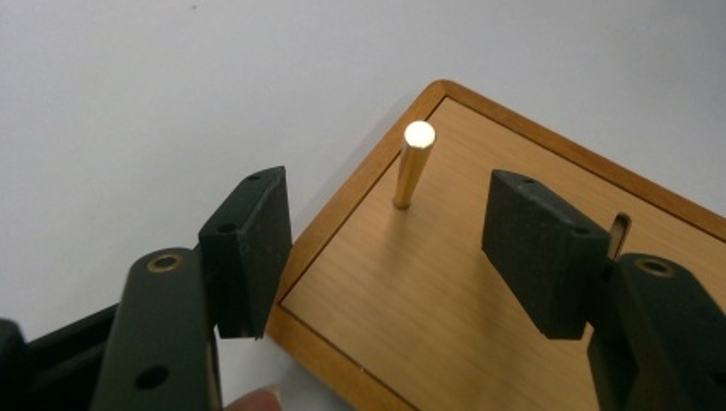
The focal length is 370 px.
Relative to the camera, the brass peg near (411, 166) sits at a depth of 10.7 cm.
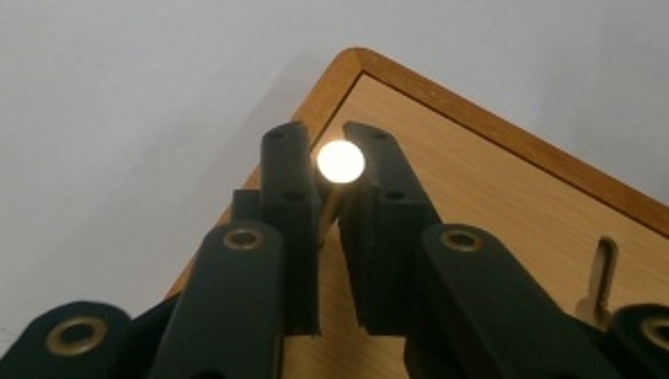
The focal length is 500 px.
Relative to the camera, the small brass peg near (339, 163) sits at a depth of 9.1 cm.
